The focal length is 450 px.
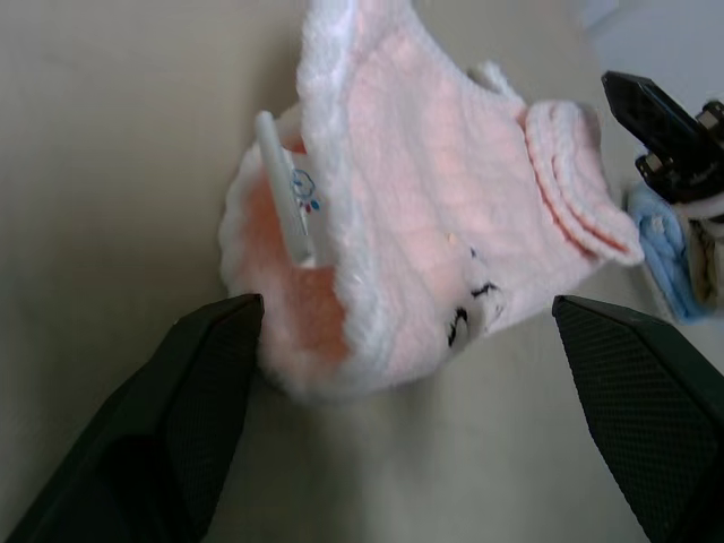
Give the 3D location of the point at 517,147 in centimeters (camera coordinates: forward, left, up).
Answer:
(21.1, -7.3, 5.9)

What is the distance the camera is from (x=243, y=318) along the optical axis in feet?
0.268

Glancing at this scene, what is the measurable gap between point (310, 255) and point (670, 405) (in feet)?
0.197

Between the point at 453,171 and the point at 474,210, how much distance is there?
0.017 metres

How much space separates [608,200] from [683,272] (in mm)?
282

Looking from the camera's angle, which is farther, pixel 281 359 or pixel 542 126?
pixel 542 126

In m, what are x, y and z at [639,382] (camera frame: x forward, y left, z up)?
(0.072, -0.045, -0.018)

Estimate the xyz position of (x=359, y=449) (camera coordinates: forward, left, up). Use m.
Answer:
(0.128, 0.001, -0.051)

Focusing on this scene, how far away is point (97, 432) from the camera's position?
0.059m

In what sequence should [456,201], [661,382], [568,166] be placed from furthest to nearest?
[568,166]
[456,201]
[661,382]

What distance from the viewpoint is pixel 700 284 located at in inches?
16.79

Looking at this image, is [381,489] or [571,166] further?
[571,166]

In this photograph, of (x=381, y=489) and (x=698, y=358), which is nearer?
(x=698, y=358)

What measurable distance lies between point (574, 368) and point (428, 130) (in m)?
0.095

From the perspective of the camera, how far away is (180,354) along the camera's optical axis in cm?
6.7

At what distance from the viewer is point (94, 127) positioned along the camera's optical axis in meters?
0.104

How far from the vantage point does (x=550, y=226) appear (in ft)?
0.700

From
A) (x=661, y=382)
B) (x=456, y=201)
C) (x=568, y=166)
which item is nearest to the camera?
(x=661, y=382)

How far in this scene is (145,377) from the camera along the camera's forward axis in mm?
64

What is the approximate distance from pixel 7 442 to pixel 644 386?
10.8cm

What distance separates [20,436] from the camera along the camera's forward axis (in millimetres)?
79

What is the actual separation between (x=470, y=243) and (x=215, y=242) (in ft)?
0.262

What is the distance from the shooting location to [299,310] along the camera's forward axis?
9.5cm
